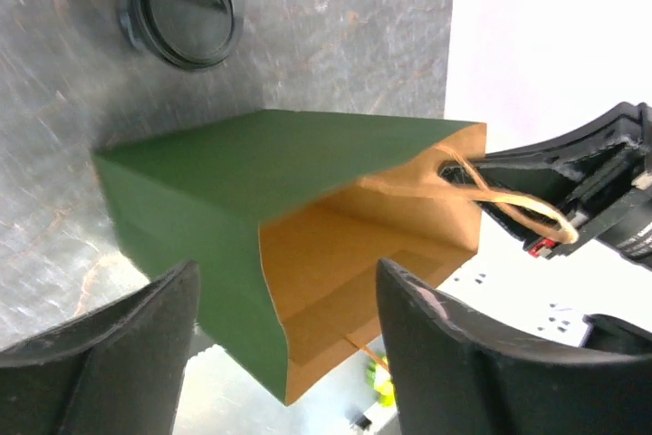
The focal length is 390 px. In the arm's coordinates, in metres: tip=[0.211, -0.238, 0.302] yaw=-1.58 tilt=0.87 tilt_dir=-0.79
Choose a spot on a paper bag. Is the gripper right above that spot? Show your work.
Paper bag: pixel (234, 195)
Where the gripper would land: (87, 167)
Gap right in the picture ≈ 0.028 m
Gap up in the picture ≈ 0.008 m (as if seen from straight overhead; perspective puts the point's pixel below the landing spot)
Picture right, in the arm's axes = (cos(yaw), sin(yaw)) = (cos(-1.58), sin(-1.58)) = (-0.009, -1.000)
Picture up, in the arm's axes = (-sin(yaw), cos(yaw)) = (1.000, -0.009)
Move = gap right * picture right + gap up * picture up = 0.028 * (-0.009, -1.000) + 0.008 * (1.000, -0.009) = (0.008, -0.028) m
Target = tip + move = (0.211, -0.238) + (0.008, -0.028) = (0.219, -0.266) m
Length of the move = sqrt(0.008^2 + (-0.028)^2) = 0.029 m
Lined up (within 0.02 m)? 0.029 >= 0.02, so no
